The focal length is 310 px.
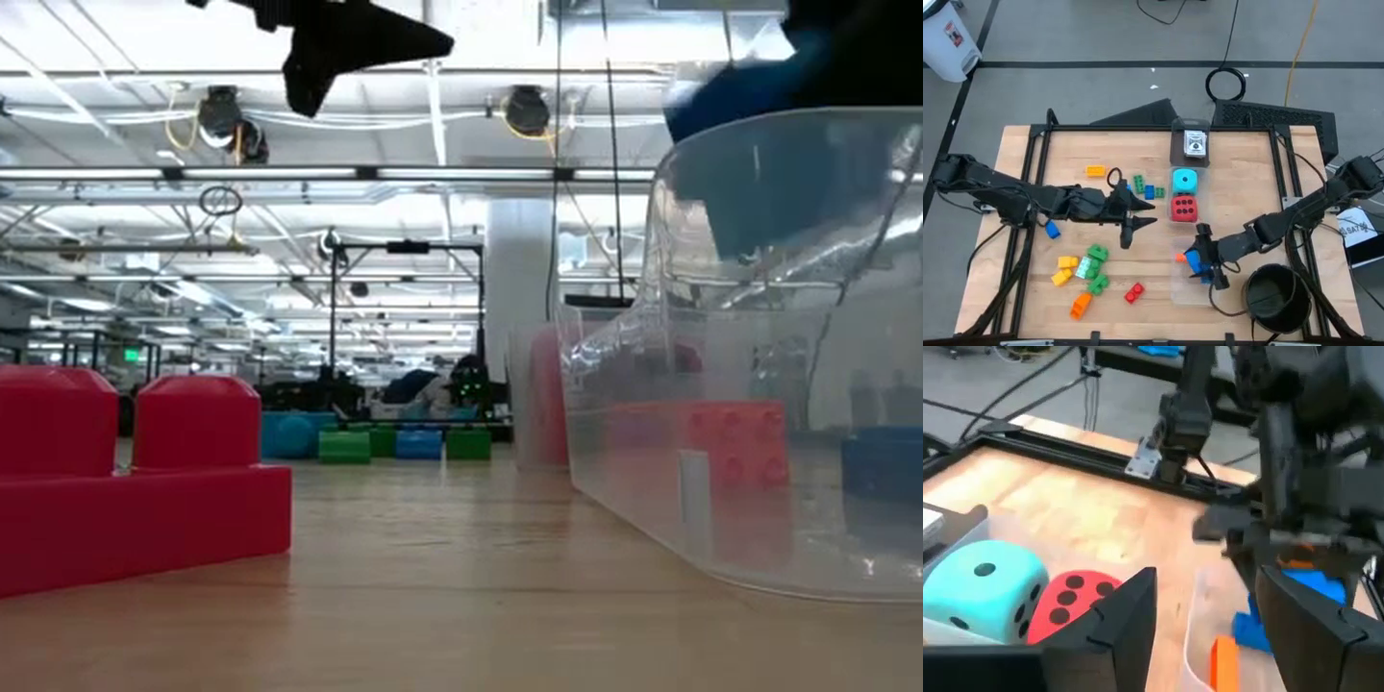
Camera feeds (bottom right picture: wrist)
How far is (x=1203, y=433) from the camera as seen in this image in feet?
1.74

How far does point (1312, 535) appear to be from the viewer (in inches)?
9.49

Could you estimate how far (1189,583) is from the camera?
0.43 m

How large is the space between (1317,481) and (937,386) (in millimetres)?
3624

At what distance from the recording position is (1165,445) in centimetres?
56.1

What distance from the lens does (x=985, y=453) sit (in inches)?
24.05

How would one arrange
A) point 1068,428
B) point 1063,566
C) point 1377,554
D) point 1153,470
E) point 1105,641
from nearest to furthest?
1. point 1105,641
2. point 1377,554
3. point 1063,566
4. point 1153,470
5. point 1068,428

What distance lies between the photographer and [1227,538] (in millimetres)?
236

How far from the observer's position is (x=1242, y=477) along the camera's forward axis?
2.287 ft

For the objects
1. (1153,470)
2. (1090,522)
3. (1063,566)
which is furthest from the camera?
(1153,470)

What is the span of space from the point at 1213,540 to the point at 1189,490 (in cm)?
35.5

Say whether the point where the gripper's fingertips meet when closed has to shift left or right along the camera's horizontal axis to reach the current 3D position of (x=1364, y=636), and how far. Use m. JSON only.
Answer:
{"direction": "right", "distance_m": 0.022}

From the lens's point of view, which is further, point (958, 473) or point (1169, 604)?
point (958, 473)

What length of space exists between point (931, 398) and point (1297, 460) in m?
3.35

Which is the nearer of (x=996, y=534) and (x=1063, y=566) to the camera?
(x=996, y=534)

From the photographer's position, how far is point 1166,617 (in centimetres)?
38.1

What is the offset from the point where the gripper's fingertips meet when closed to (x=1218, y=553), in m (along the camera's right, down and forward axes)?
(0.086, 0.034, 0.383)

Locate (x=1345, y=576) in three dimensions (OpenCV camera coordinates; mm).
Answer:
(163, 48, 250)

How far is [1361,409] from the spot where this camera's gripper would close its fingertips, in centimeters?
18.2

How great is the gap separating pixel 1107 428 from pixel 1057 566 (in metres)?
2.44

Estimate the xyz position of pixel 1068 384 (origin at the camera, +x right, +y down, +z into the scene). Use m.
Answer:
(-0.970, -1.550, 3.649)

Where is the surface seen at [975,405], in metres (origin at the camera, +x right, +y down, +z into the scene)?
(-1.543, -0.989, 2.809)

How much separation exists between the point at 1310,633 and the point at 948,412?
324.9 cm

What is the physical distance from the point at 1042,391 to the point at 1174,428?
324.6cm

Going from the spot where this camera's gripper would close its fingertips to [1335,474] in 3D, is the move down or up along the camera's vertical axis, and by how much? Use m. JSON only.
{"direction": "up", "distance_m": 0.051}

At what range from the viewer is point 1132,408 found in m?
3.19

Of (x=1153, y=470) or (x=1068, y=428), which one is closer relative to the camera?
(x=1153, y=470)
